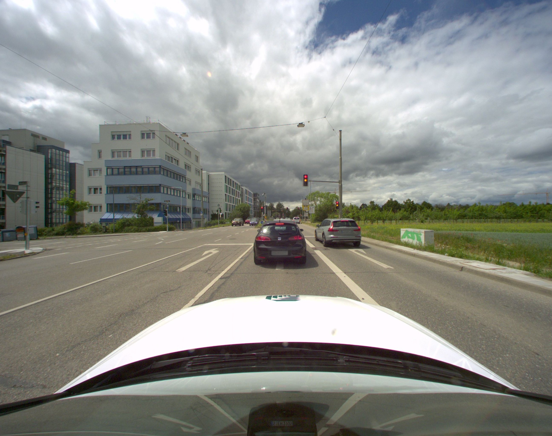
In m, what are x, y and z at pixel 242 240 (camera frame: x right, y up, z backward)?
(-2.53, -1.62, -14.18)

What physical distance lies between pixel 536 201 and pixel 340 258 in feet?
286

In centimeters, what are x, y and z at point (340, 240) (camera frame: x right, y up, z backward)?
(295, -116, -1004)

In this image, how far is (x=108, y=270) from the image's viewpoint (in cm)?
637

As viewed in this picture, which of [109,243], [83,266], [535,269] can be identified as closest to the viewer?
[535,269]

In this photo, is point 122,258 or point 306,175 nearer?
point 122,258

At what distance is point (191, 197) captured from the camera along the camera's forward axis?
54.9 meters

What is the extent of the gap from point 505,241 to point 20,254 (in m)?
28.2

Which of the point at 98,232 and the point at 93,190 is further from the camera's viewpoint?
the point at 93,190

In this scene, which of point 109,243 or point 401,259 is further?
point 109,243

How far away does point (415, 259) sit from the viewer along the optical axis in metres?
7.06

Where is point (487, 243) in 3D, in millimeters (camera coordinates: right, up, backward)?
(13310, -1660, -13253)

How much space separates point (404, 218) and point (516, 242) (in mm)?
57206

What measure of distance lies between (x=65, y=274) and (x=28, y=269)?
2.58 meters

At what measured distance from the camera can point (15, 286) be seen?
5119 millimetres

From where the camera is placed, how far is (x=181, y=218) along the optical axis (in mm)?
46194

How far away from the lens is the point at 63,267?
23.8 feet

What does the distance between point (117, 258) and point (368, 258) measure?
10172mm

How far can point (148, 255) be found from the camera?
8993 mm

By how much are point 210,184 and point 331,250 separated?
76.3m

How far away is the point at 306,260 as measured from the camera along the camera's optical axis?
7046mm

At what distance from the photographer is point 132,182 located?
1603 inches

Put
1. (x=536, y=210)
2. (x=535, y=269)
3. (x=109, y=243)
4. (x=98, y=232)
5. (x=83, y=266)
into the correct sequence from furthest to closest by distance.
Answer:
(x=536, y=210) → (x=98, y=232) → (x=109, y=243) → (x=83, y=266) → (x=535, y=269)
